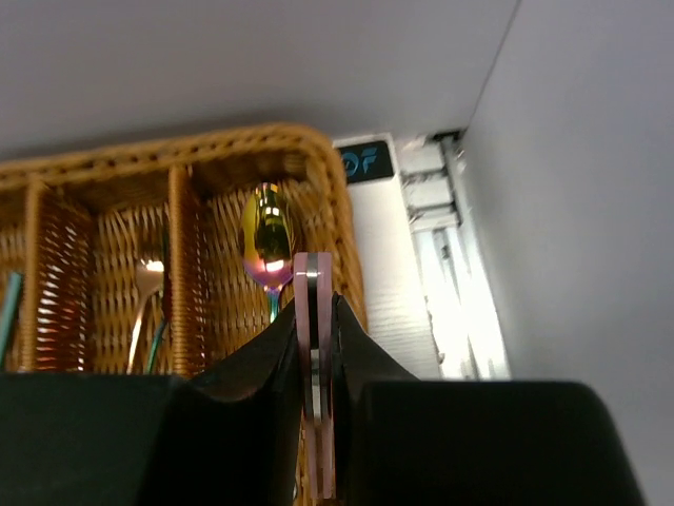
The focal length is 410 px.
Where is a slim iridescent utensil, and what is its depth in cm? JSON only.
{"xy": [268, 241], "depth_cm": 25.7}
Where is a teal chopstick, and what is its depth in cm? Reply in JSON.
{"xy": [13, 295], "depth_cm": 28.7}
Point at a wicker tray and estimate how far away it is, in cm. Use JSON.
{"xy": [76, 211], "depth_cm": 28.2}
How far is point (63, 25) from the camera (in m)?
0.186
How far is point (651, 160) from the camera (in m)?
0.139
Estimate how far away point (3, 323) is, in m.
0.282
